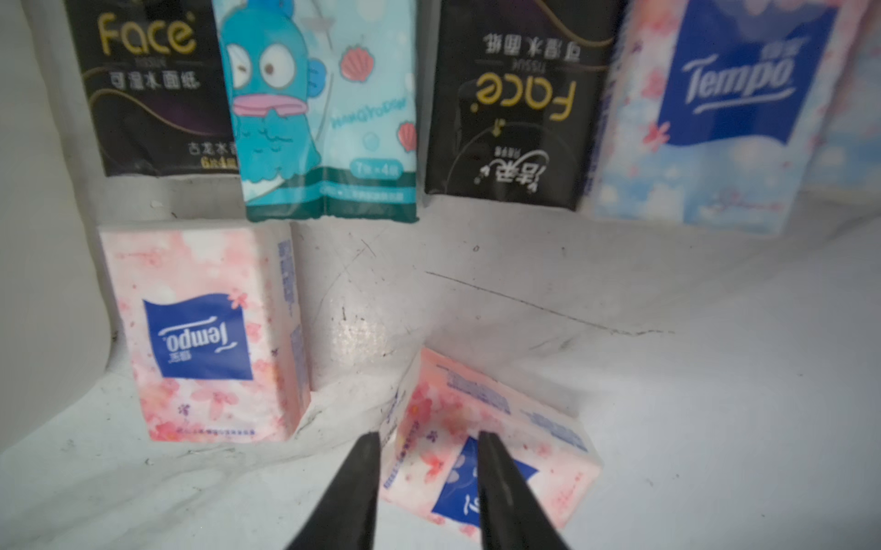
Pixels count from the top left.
Tell me the sideways distance I'd have to cover to line up with the tilted pink packet at (524,429). Measure in millimeters.
right 30

If the hand keeps moving straight where it points, how far until the fingertips are level with the tilted pink packet at (524,429), in millimeters? Digits only.
7

